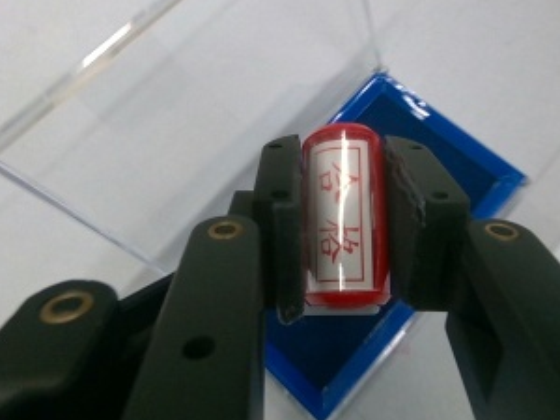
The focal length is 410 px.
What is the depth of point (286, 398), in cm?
16.6
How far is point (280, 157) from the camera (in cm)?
10.3
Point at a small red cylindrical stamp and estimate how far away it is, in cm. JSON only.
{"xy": [344, 241], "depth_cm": 10.2}
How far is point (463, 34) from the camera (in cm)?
21.4
